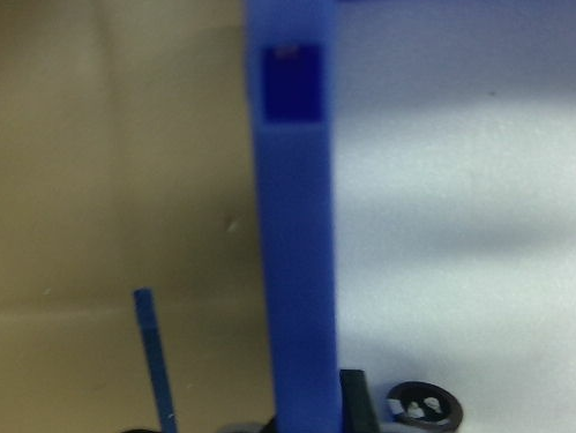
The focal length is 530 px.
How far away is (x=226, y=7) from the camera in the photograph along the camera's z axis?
219 mm

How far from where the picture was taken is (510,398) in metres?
0.272

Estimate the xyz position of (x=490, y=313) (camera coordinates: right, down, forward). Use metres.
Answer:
(0.096, 0.046, 0.255)

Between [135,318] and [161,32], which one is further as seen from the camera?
[135,318]

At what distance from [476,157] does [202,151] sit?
4.66 inches

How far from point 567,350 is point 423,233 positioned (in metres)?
0.098

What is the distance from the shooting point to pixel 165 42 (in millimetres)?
224

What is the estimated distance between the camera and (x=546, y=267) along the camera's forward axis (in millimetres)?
247

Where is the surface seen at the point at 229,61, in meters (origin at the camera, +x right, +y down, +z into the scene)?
(-0.025, -0.065, 0.226)

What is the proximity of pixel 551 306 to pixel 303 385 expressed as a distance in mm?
190

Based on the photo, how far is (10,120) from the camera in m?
0.235

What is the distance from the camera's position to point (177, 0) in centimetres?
21.9

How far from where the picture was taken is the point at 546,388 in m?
0.270

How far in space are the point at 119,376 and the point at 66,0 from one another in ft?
0.596

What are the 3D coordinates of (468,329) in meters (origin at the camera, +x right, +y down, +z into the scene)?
(0.087, 0.055, 0.258)

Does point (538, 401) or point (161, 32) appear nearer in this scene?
point (161, 32)

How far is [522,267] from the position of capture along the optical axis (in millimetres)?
247

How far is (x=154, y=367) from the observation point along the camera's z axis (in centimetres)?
27.4

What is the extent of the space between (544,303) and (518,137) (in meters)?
0.082

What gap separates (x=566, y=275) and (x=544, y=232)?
0.083 feet
